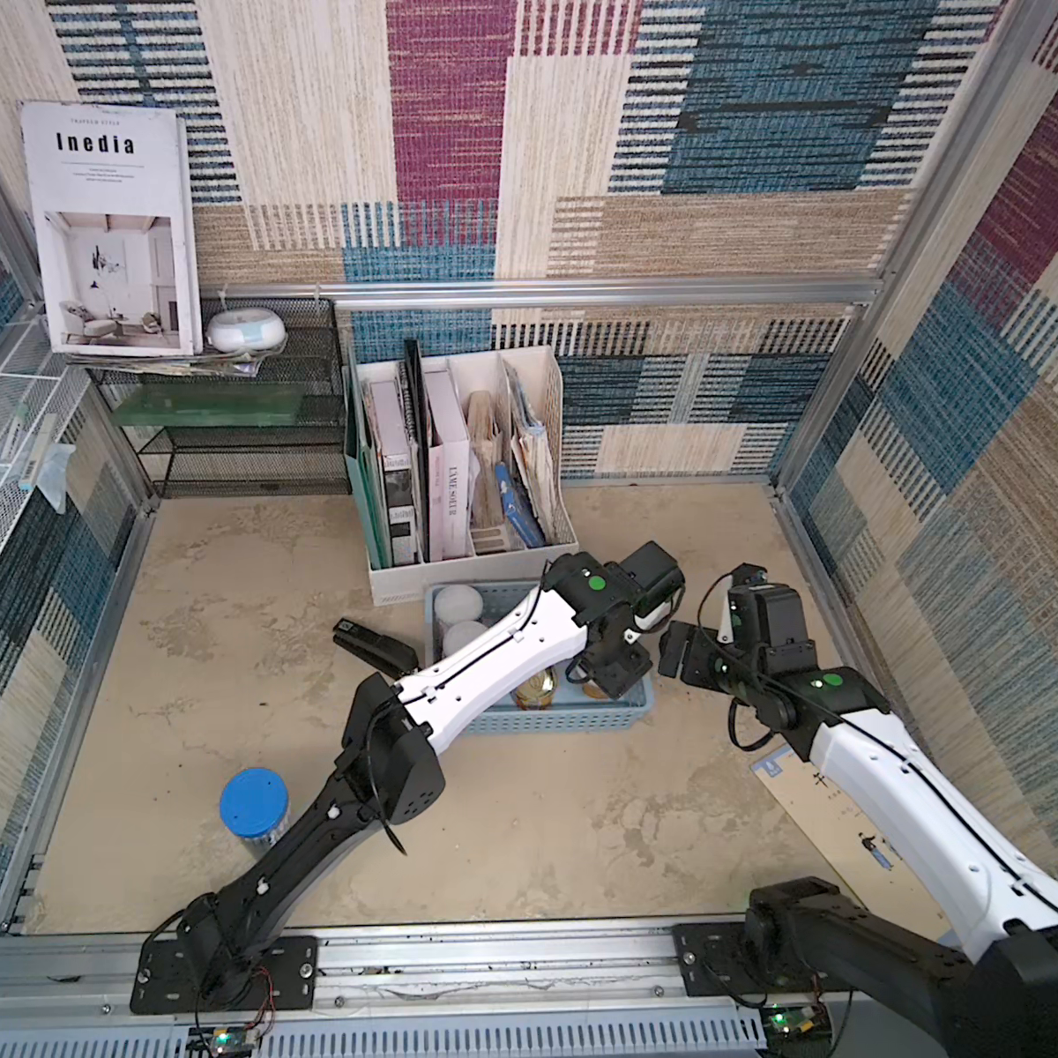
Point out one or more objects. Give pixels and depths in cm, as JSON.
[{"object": "white round device", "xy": [231, 329], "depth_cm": 89.6}, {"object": "Inedia magazine", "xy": [118, 215], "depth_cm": 78.2}, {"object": "green folder", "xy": [367, 469], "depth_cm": 86.7}, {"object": "black wire shelf rack", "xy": [273, 432], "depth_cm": 118.0}, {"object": "black stapler", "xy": [387, 653], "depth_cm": 96.1}, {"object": "pink book", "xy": [447, 420], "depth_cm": 96.4}]
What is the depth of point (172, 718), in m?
0.95
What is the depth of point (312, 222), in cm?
89.3
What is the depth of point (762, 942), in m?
0.67
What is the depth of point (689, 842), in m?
0.84
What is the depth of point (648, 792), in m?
0.88
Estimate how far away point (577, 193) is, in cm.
86.9
